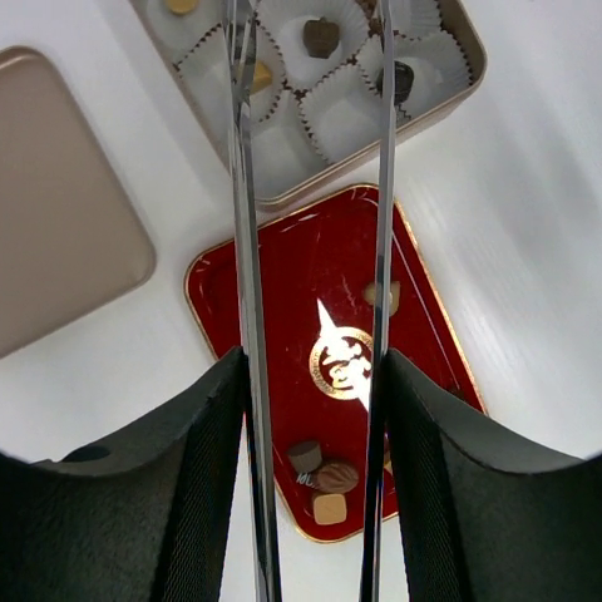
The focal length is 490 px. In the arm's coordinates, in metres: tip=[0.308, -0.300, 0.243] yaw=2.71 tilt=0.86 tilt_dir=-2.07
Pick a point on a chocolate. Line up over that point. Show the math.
Chocolate: pixel (321, 34)
Spot straight below the gripper: (294, 322)
Error right in the picture ≈ 0.019 m
Error up in the picture ≈ 0.203 m
Picture right, in the arm's axes = (cos(yaw), sin(yaw)) = (cos(2.71), sin(2.71)) = (-0.908, 0.418)
Picture up, in the arm's axes = (-sin(yaw), cos(yaw)) = (-0.418, -0.908)
Move = error right × picture right + error up × picture up = 0.019 × (-0.908, 0.418) + 0.203 × (-0.418, -0.908) = (-0.102, -0.176) m
New position = tip + move = (0.308, -0.300) + (-0.102, -0.176) = (0.206, -0.476) m
Length of the move = √((-0.102)² + (-0.176)²) = 0.203 m
Lined up before the move (within 0.02 m)? 0.203 ≥ 0.02, so no
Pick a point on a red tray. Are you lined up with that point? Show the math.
Red tray: pixel (316, 251)
Spot straight below the gripper: (294, 322)
Error right in the picture ≈ 0.017 m
Error up in the picture ≈ 0.053 m
Picture right, in the arm's axes = (cos(yaw), sin(yaw)) = (cos(2.71), sin(2.71)) = (-0.908, 0.418)
Picture up, in the arm's axes = (-sin(yaw), cos(yaw)) = (-0.418, -0.908)
Move = error right × picture right + error up × picture up = 0.017 × (-0.908, 0.418) + 0.053 × (-0.418, -0.908) = (-0.038, -0.041) m
New position = tip + move = (0.308, -0.300) + (-0.038, -0.041) = (0.270, -0.341) m
Length of the move = √((-0.038)² + (-0.041)²) = 0.056 m
Lined up (within 0.02 m)? 0.056 ≥ 0.02, so no
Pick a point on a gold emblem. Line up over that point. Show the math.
Gold emblem: pixel (341, 351)
Spot straight below the gripper: (294, 322)
Error right in the picture ≈ 0.037 m
Error up in the picture ≈ -0.023 m
Picture right, in the arm's axes = (cos(yaw), sin(yaw)) = (cos(2.71), sin(2.71)) = (-0.908, 0.418)
Picture up, in the arm's axes = (-sin(yaw), cos(yaw)) = (-0.418, -0.908)
Move = error right × picture right + error up × picture up = 0.037 × (-0.908, 0.418) + (-0.023) × (-0.418, -0.908) = (-0.024, 0.036) m
New position = tip + move = (0.308, -0.300) + (-0.024, 0.036) = (0.284, -0.264) m
Length of the move = √((-0.024)² + 0.036²) = 0.043 m
Lined up before the move (within 0.02 m)? 0.043 ≥ 0.02, so no
